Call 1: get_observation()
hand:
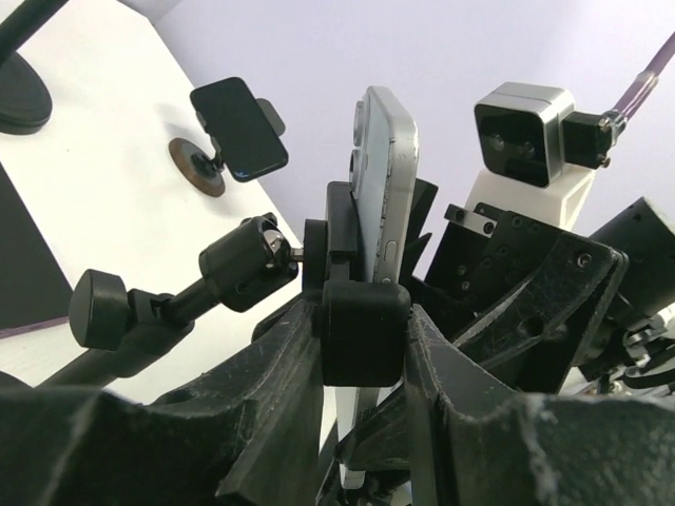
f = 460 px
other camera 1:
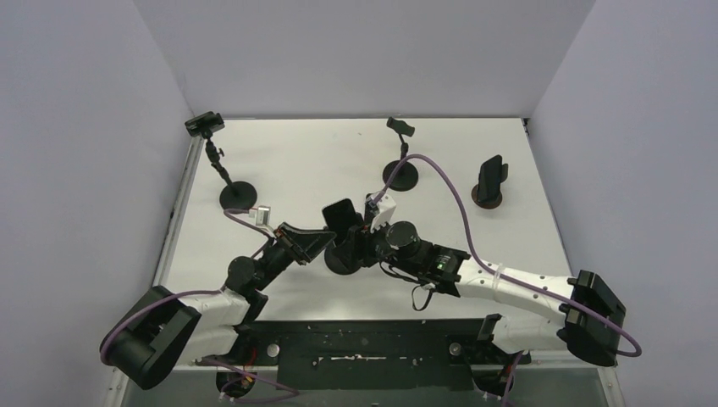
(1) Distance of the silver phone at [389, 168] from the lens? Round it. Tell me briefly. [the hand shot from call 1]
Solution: Roughly 11 cm from the viewpoint.
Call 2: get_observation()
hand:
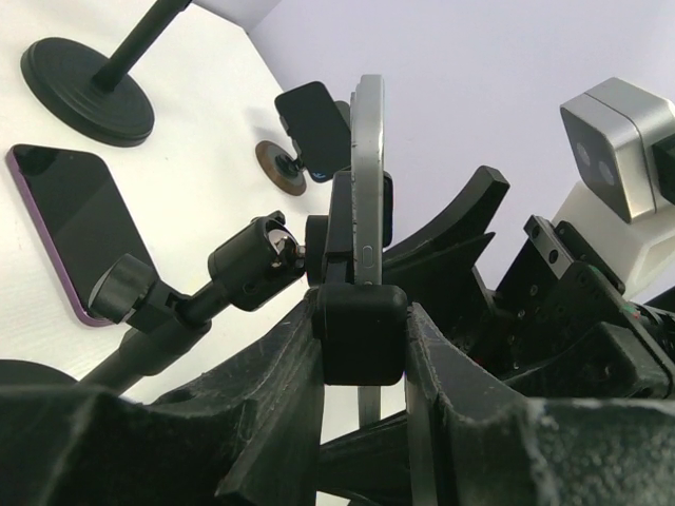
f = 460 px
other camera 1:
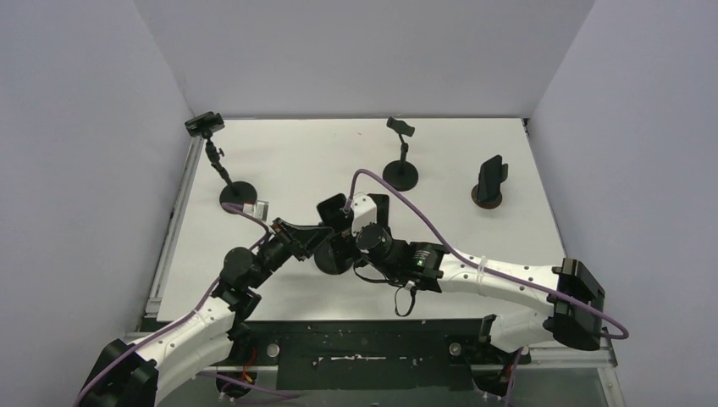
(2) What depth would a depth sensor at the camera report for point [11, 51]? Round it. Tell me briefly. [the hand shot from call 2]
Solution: It's 41 cm away.
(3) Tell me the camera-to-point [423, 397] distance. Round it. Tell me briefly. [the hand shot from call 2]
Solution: Somewhere near 7 cm.
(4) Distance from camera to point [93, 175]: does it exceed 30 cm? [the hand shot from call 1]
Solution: Yes
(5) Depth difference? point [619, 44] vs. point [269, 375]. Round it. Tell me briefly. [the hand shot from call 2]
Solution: by 57 cm
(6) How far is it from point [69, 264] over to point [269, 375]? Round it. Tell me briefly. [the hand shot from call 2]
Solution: My estimate is 30 cm.
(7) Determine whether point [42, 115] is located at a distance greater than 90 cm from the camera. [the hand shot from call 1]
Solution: No
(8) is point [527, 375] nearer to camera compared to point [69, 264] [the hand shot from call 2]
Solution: Yes
